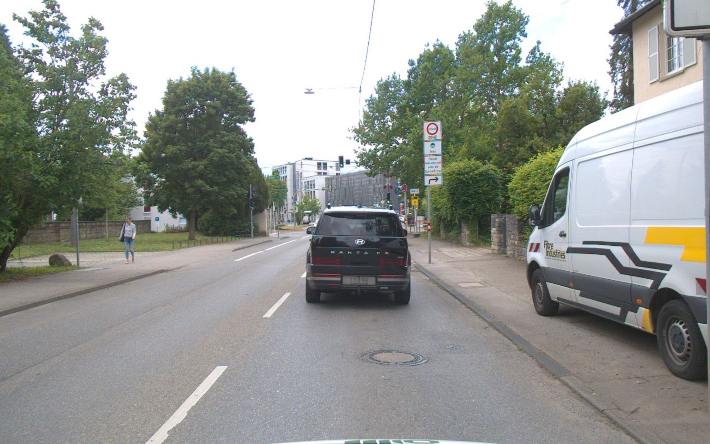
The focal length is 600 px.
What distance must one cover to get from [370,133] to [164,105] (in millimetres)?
14992

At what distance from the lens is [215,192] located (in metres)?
39.6

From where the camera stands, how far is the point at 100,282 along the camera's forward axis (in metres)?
15.8

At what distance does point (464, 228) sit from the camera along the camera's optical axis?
94.8ft

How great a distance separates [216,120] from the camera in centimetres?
3987

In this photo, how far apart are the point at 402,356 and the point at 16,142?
12.9m

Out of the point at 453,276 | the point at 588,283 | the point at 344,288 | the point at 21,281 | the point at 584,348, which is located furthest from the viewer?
the point at 21,281

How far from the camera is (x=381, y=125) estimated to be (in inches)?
1903

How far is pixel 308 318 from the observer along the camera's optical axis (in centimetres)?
908

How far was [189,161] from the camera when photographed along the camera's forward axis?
38932 millimetres

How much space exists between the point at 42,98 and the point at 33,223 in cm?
372

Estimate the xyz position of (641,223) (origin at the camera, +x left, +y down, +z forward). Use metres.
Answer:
(-2.87, 0.05, 6.09)

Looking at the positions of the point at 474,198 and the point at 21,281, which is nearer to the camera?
the point at 21,281

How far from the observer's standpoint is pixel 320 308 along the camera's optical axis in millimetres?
10319

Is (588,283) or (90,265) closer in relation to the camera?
(588,283)

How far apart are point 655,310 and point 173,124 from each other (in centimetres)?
3713

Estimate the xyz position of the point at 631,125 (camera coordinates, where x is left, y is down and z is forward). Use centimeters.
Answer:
(-292, -95, 643)

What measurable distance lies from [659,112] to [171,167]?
37.0 m

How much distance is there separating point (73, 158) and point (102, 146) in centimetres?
84

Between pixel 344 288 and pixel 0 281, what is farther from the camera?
pixel 0 281

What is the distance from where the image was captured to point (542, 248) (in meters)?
9.04

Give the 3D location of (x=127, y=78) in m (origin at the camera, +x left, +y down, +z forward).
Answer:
(6.33, -3.63, 16.22)

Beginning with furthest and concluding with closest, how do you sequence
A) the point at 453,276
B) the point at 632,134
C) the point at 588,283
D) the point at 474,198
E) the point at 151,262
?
the point at 474,198, the point at 151,262, the point at 453,276, the point at 588,283, the point at 632,134
